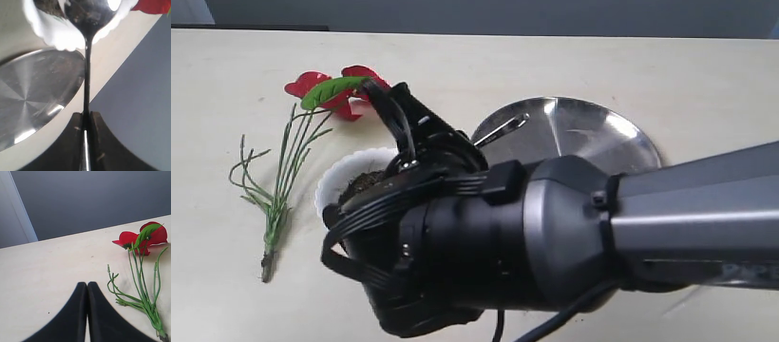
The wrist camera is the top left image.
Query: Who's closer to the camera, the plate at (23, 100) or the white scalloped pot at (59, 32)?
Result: The white scalloped pot sits closer.
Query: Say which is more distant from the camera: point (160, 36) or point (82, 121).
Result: Point (160, 36), it's more distant.
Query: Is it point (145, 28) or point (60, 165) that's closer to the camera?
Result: I'd say point (60, 165).
